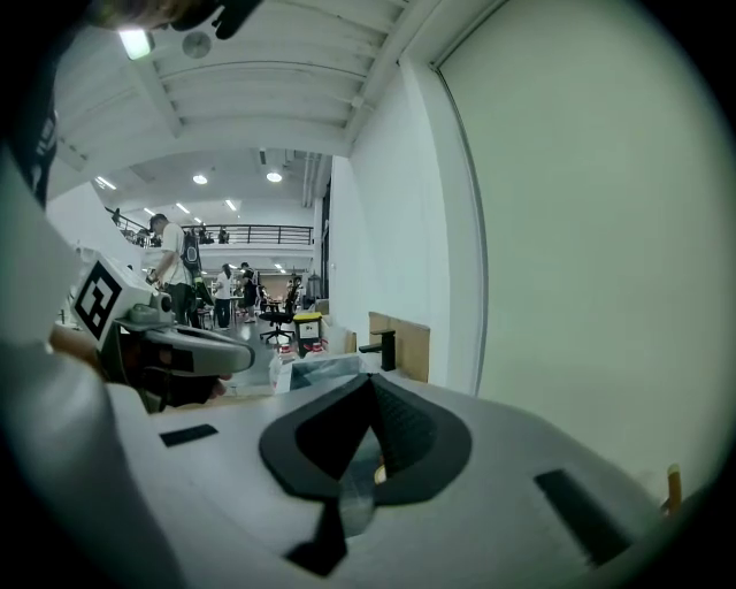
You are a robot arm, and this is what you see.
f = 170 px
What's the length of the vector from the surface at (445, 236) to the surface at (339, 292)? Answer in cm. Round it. Approximately 170 centimeters.
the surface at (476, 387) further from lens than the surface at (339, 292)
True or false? False
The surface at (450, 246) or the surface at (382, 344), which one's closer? The closer one is the surface at (450, 246).
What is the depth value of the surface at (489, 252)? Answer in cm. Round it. Around 55 centimeters.
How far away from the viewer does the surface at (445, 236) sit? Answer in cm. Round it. 53 centimeters, roughly.
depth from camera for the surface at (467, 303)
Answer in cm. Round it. It's about 54 centimeters away.
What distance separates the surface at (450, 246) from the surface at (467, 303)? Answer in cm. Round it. Estimated: 20 centimeters.
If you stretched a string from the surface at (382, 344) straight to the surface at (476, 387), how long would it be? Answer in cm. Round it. Roughly 41 centimeters.
